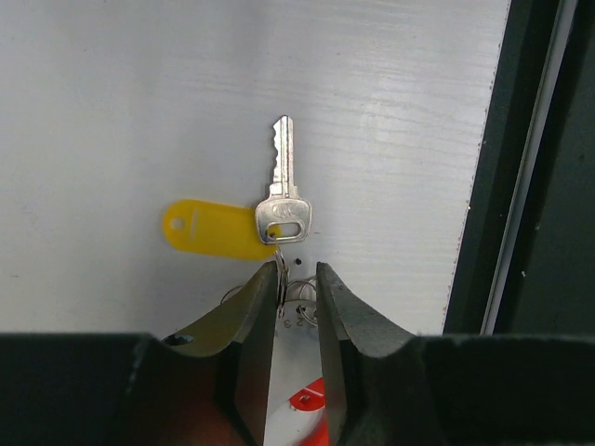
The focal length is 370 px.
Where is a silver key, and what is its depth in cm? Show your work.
Position in the image: (284, 208)
Endpoints: (283, 116), (283, 242)
Apparent span = 242 - 116 = 126 px
Real span: about 5.3 cm
Distance = focal length * real span / apparent span = 370 * 5.3 / 126 = 15.6 cm
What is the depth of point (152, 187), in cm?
14.4
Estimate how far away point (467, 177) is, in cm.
16.7
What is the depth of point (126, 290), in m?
0.153
